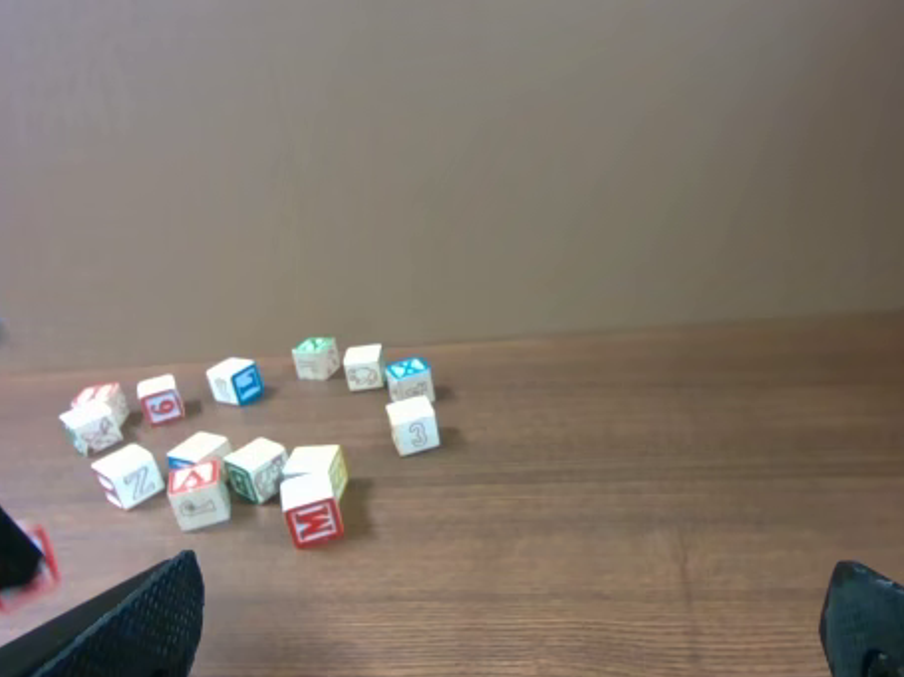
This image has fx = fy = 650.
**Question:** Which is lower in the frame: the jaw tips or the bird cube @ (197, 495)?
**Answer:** the jaw tips

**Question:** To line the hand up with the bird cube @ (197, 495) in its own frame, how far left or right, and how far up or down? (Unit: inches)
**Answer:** 7.8 inches to the left and 6.9 inches down

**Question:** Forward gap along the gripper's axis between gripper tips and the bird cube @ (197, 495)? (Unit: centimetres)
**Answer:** 25.7 centimetres

